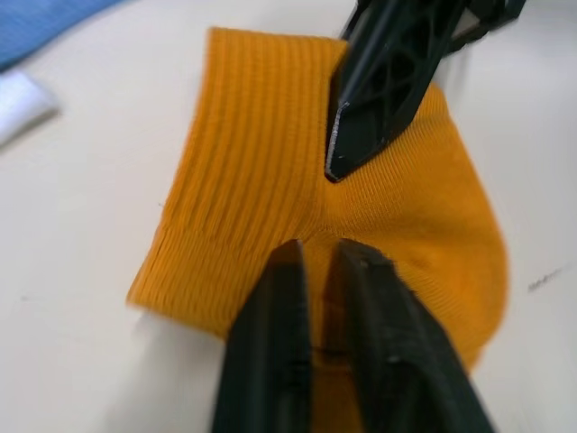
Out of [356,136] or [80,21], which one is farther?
[80,21]

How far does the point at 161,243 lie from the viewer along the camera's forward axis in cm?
9.3

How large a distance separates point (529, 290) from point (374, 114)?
78 millimetres

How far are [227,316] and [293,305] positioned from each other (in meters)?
0.026

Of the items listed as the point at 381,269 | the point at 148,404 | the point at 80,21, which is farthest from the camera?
the point at 80,21

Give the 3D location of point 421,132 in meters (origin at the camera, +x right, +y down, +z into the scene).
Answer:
(0.046, -0.029, 0.122)

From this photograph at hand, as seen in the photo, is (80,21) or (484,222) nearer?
(484,222)

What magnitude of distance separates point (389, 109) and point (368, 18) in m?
0.028

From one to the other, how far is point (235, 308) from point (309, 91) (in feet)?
0.212

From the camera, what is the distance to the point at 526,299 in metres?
0.115

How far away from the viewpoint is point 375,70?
105 mm

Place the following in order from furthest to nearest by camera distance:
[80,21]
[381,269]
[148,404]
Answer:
[80,21] → [148,404] → [381,269]

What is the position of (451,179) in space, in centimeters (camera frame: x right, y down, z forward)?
(5.3, -1.2, 11.5)

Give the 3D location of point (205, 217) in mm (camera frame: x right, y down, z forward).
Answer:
(-22, 0, 93)

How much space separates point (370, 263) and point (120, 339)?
0.267 feet

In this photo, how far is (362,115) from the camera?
4.19 inches

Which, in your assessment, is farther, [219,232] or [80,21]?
[80,21]

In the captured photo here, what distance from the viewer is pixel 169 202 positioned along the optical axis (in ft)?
0.310

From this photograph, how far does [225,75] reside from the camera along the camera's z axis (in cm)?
10.1

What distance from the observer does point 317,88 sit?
4.14 inches

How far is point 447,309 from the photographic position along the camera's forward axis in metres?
0.098

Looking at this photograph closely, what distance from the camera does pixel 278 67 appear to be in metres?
0.104

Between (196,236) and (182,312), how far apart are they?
19 millimetres
